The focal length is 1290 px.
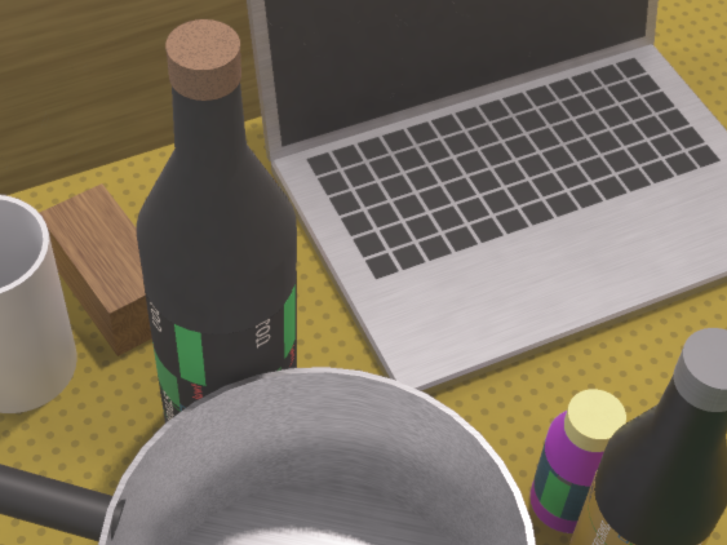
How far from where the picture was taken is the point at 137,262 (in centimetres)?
77.5

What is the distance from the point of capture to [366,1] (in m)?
0.832

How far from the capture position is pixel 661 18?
99.8 centimetres

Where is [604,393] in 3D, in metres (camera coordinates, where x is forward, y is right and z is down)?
(0.675, 0.126, 0.063)

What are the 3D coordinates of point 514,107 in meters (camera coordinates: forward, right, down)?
(0.913, 0.107, -0.117)

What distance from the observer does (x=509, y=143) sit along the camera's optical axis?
892 millimetres

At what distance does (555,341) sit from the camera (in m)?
0.798

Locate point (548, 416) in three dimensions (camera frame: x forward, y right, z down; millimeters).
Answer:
(774, 111, 86)

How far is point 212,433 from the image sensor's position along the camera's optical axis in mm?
660

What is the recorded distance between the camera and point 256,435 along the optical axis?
0.684 metres

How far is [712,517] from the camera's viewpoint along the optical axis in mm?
581

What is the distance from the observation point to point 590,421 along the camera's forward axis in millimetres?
664
